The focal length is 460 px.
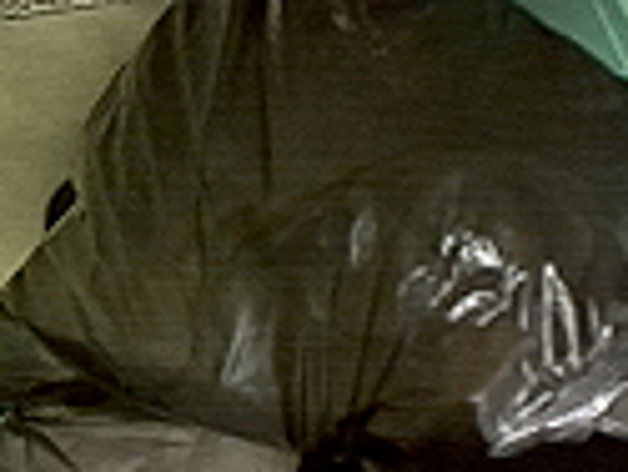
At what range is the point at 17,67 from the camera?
0.69m

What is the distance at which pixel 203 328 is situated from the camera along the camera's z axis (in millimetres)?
143

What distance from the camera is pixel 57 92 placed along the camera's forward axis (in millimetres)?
718

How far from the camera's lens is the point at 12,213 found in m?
0.65

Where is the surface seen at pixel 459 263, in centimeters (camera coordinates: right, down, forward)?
(4.1, 0.8, 13.1)

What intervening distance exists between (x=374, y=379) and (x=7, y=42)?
82.5cm

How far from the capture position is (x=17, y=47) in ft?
2.28

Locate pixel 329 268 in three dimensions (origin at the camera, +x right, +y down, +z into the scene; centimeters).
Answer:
(0.4, 1.0, 13.5)

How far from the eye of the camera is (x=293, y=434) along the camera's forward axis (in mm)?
143

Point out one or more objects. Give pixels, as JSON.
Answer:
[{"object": "trash bag", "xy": [303, 228]}]

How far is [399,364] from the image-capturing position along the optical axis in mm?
133

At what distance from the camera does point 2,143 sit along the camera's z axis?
0.67 metres

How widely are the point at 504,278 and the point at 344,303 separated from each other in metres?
0.05
